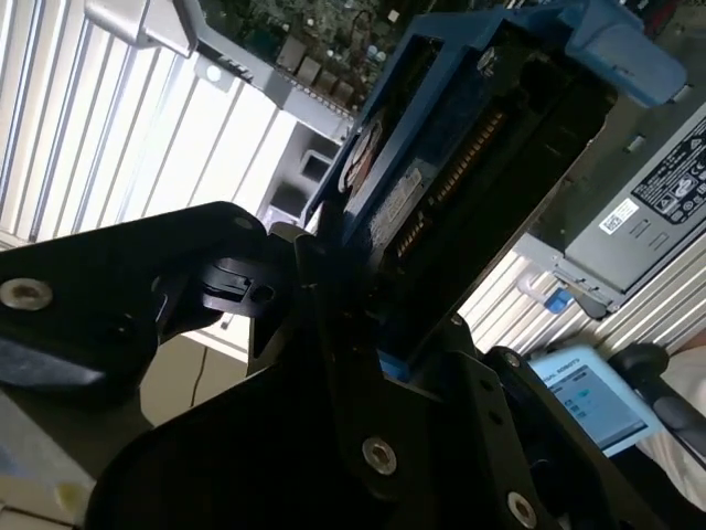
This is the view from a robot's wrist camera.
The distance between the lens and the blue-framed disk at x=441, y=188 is 0.099 m.
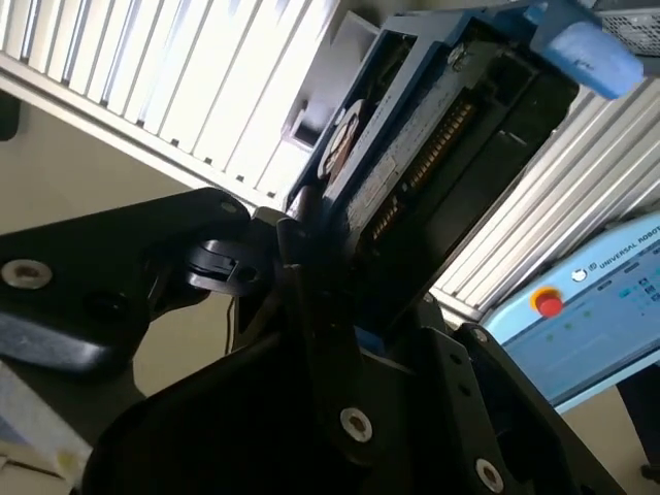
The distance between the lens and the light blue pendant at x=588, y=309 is 0.524 m.
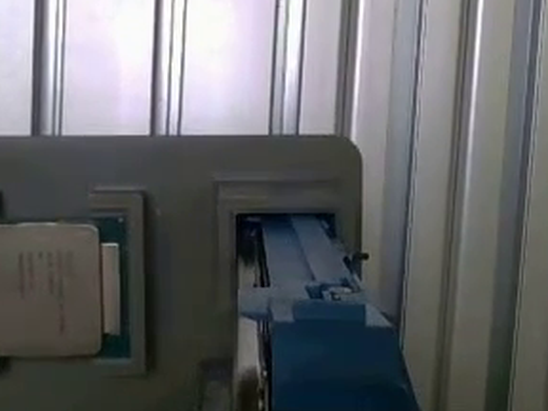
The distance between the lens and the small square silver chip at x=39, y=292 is 0.231 m.
